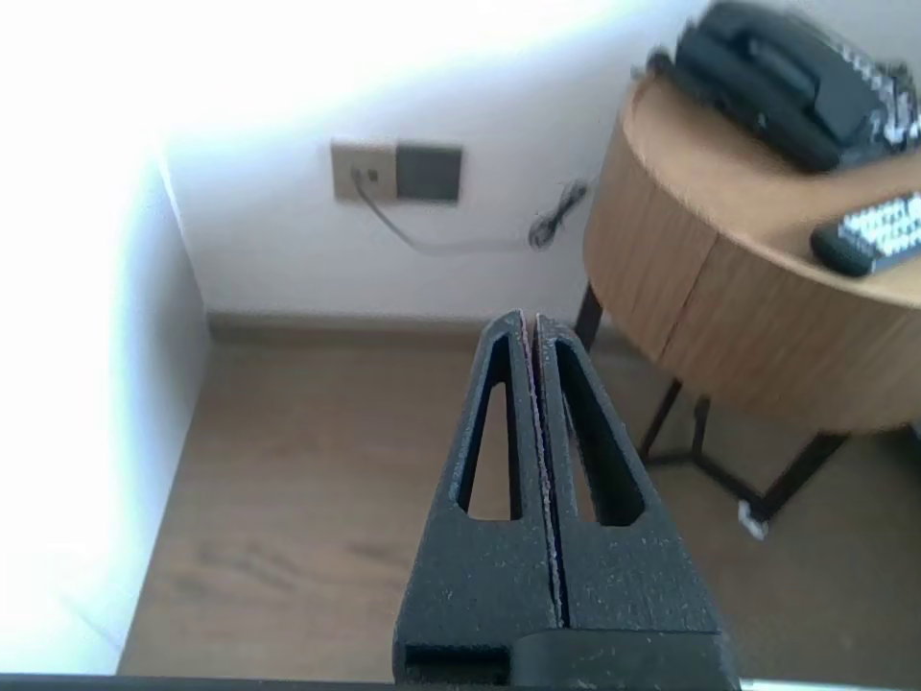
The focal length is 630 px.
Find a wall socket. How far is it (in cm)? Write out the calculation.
Pixel: (367, 156)
Edge pixels: (333, 170), (396, 172)
Size in the image = √((396 − 333)² + (172 − 170)²) = 63 px
Actual size ≈ 8.8 cm
Depth = focal length × actual size ÷ size in the image = 630 × 8.8 ÷ 63 = 88.0 cm
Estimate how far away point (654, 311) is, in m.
0.56
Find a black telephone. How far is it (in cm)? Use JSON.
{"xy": [828, 104], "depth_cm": 52.1}
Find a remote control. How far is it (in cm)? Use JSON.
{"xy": [892, 231], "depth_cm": 46.1}
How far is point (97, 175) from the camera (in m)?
0.69
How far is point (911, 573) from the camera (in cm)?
93.4
